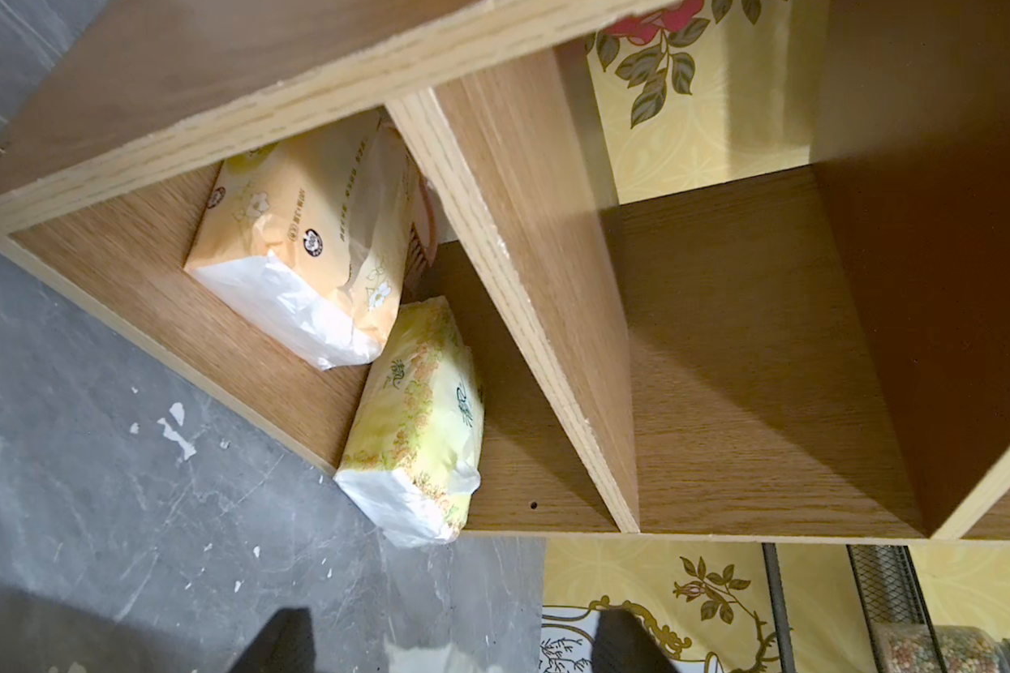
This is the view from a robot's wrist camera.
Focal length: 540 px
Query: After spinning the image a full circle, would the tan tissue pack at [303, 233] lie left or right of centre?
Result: Left.
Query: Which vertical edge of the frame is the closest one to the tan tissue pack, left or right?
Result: Left.
